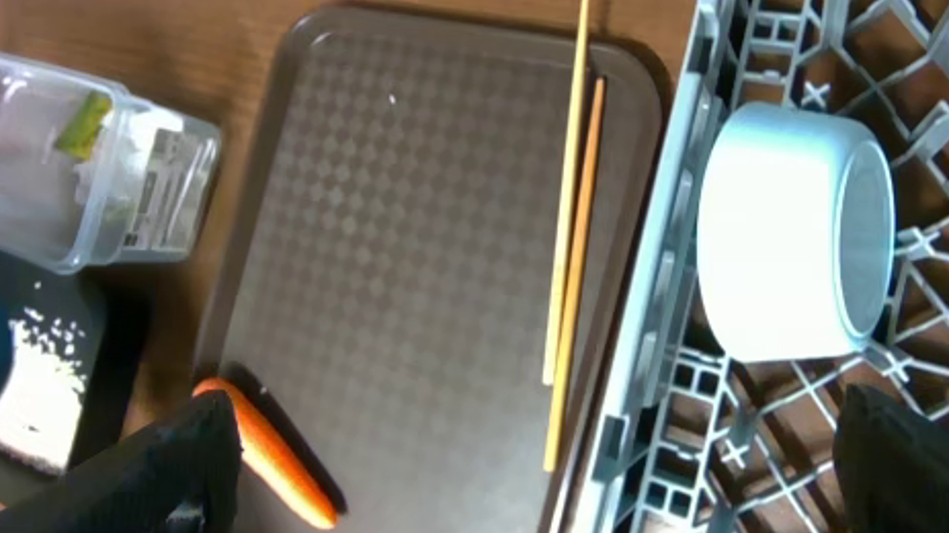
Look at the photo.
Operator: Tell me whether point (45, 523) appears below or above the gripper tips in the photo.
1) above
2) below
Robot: 2
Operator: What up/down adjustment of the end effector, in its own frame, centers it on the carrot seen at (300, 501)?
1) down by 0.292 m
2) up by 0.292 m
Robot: 1
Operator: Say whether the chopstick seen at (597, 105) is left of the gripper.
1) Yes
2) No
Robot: 2
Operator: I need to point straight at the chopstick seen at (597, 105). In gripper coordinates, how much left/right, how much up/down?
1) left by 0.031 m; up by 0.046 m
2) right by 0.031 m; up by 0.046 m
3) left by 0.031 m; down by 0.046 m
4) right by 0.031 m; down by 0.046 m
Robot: 4
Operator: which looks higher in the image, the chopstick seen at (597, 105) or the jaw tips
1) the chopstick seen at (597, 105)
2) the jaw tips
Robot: 1
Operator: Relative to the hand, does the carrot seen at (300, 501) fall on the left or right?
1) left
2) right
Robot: 1
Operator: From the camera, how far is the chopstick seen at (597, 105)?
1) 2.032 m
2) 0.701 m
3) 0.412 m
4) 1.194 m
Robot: 3
